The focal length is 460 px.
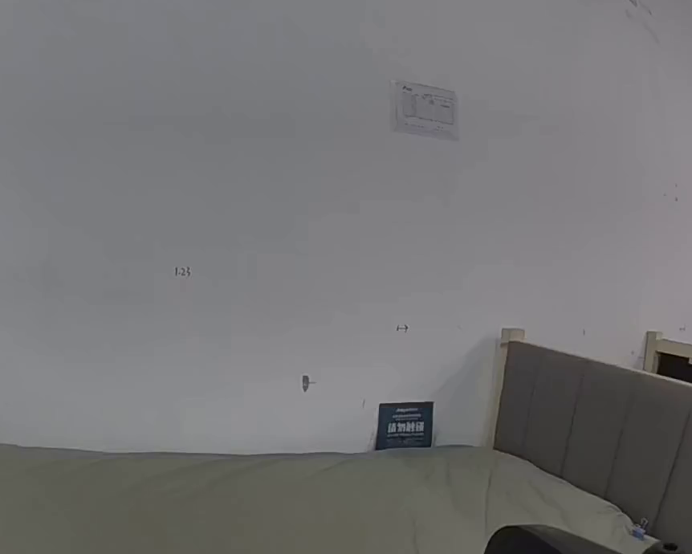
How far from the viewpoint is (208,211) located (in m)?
1.12

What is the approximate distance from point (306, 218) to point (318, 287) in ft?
0.60

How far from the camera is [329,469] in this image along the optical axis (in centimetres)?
104.0

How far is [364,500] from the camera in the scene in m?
0.88

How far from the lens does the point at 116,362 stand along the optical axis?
1.04m

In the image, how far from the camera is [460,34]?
1354 millimetres

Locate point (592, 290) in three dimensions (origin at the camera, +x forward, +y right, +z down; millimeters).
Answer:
(1519, 889, 34)

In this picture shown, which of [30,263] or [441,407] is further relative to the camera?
[441,407]

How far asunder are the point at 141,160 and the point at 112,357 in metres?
0.52

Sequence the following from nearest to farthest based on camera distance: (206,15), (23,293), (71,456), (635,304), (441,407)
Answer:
(71,456) < (23,293) < (206,15) < (441,407) < (635,304)

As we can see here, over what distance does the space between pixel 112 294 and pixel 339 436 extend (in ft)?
2.37

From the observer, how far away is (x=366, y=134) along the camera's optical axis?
125.0 centimetres

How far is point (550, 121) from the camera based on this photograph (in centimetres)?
146.3

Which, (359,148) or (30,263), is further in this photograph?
(359,148)

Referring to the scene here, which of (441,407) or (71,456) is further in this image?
(441,407)

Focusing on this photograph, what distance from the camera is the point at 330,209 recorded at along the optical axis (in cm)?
121.7

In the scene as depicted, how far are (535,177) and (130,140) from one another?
48.67 inches

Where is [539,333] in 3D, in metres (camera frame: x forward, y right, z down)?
(1.437, 0.645, 0.173)

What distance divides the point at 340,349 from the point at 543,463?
0.62m

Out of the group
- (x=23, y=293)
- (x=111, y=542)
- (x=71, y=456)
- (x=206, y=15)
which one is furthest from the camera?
(x=206, y=15)

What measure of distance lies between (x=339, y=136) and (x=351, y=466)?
2.825ft

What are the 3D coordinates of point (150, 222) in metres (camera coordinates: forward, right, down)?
(1.071, -0.486, -0.143)

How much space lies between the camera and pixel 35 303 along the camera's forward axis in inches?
38.33
